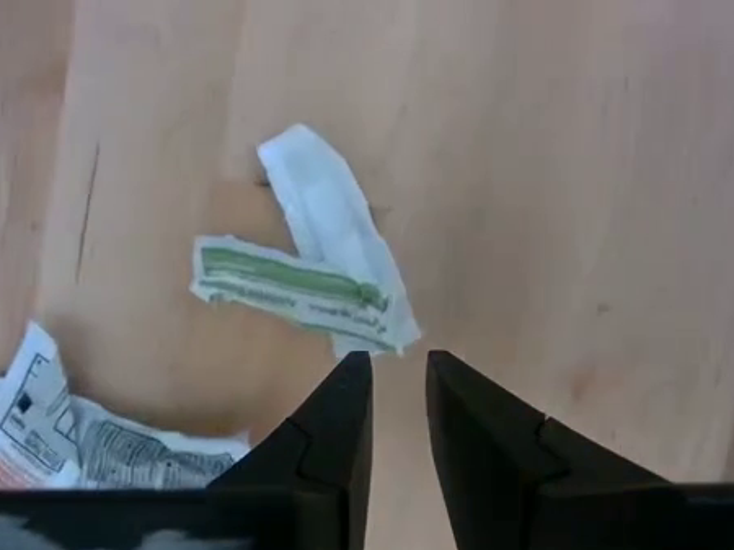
Input: From the fingertips, how would one move along the gripper's axes to arrive at the thin white packet near (338, 240)? Reply in plain English.
Output: The fingertips need to go 1.6 centimeters to the left, 2.2 centimeters up and 2.8 centimeters forward.
Input: Compute the displacement from the fingertips to the white strip packet near (20, 456) in the end-effector frame. Reply in plain English.
Output: Looks like 10.1 centimeters to the left, 3.5 centimeters down and 2.0 centimeters forward.
